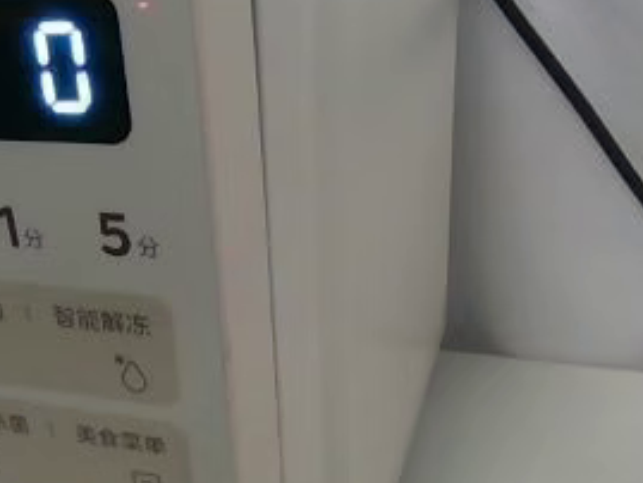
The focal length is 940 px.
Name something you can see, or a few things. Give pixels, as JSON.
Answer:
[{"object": "black power cable", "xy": [627, 163]}]

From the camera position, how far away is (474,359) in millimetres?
490

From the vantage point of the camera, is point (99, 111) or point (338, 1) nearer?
point (99, 111)

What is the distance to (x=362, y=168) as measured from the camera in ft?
0.81

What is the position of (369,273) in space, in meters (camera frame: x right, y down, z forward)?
(0.013, 0.010, 0.274)

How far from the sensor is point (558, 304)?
18.79 inches

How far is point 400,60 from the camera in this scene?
29.2 cm

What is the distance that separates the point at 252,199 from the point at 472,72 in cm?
29.5

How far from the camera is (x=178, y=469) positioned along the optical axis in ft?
0.59

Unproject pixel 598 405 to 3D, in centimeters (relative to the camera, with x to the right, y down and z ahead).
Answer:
(13.0, 7.8, 44.7)

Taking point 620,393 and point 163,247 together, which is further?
point 620,393

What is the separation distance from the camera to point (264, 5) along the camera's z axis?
0.16m

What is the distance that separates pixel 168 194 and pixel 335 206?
73 millimetres

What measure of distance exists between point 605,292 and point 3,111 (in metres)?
0.37

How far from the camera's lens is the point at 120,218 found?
15.9 centimetres

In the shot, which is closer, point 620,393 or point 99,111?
point 99,111

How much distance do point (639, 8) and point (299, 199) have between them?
0.27 m

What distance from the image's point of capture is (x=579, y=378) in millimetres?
470
